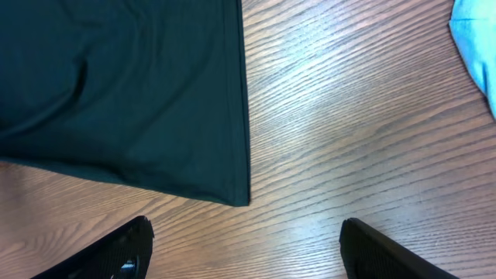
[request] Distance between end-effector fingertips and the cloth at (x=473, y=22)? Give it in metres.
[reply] 0.239 m.
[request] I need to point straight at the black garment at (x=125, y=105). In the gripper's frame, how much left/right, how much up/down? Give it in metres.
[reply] Left by 0.167 m; down by 0.030 m.
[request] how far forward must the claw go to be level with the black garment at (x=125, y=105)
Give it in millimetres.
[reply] 257 mm.
